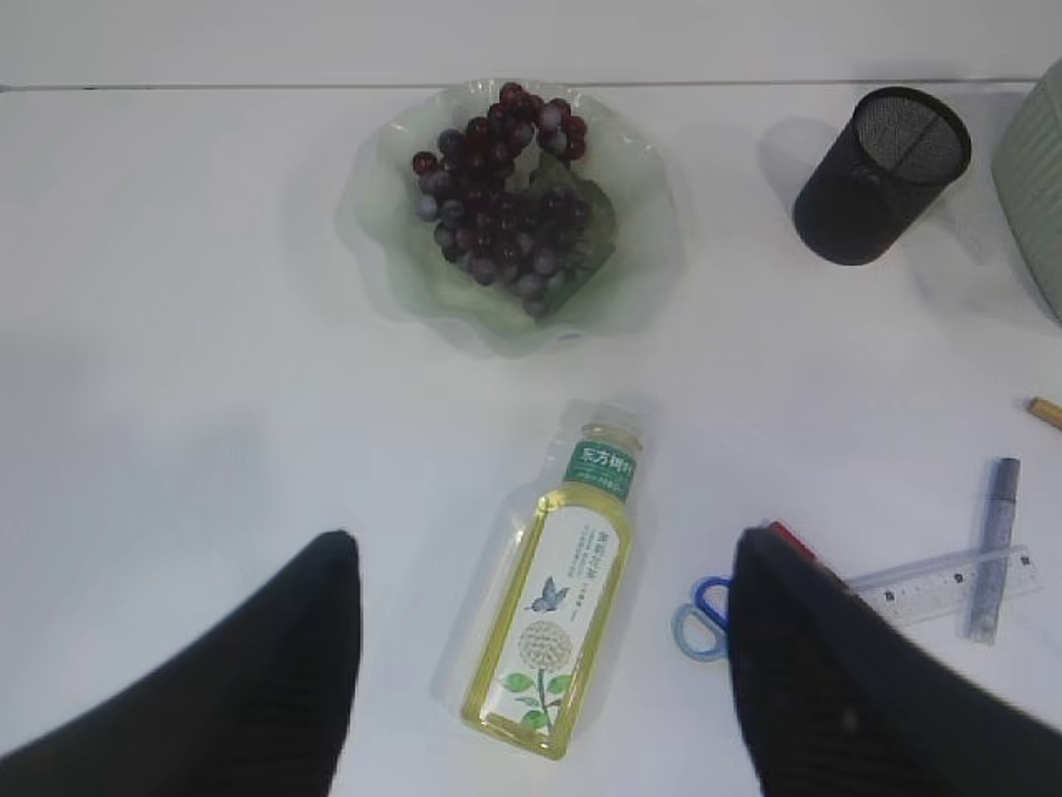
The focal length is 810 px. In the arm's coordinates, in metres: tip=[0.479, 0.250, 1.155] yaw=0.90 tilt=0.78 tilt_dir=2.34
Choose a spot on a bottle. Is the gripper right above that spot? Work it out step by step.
Bottle: pixel (528, 688)
Where the gripper would land: (454, 689)
Offset right in the picture ≈ 0.037 m
Offset up in the picture ≈ -0.001 m
Picture right, in the arm's axes = (cos(yaw), sin(yaw)) = (cos(0.90), sin(0.90)) = (0.622, 0.783)
Picture up, in the arm's axes = (-sin(yaw), cos(yaw)) = (-0.783, 0.622)
Move = offset right × picture right + offset up × picture up = 0.037 × (0.622, 0.783) + (-0.001) × (-0.783, 0.622) = (0.024, 0.028) m
New position = tip + move = (0.479, 0.250) + (0.024, 0.028) = (0.503, 0.278) m
Distance to move = √(0.024² + 0.028²) = 0.037 m
Lined up (within 0.02 m)? 0.037 ≥ 0.02, so no
